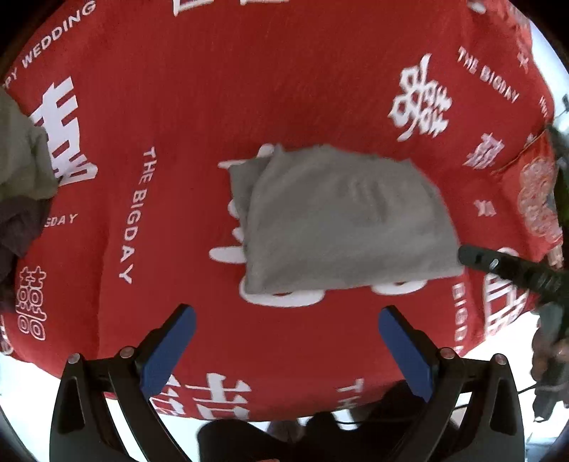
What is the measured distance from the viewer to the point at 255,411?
0.262 m

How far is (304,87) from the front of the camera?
0.304m

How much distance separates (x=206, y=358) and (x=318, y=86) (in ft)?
1.524

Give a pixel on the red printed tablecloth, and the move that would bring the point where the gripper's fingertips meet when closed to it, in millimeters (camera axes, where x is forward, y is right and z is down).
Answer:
(213, 106), offset (184, -127, -270)

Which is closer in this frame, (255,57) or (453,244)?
(255,57)

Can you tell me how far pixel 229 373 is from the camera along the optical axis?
0.263 meters

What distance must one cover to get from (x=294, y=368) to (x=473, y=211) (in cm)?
60.2

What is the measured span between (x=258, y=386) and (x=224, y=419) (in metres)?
0.102

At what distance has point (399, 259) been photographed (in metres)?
0.325

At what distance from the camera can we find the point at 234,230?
1.101 feet

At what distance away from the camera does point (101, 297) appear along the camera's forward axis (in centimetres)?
28.2

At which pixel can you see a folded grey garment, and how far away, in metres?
(341, 216), 0.334 metres

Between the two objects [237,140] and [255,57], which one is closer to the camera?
[255,57]

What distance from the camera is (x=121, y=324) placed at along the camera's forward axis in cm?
26.7

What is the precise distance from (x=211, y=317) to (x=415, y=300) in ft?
1.089

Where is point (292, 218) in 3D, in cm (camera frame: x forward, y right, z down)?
(31.9, 0.9, -3.4)

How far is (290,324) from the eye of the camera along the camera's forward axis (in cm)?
29.3

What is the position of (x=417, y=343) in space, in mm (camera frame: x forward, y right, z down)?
(73, 55, 43)
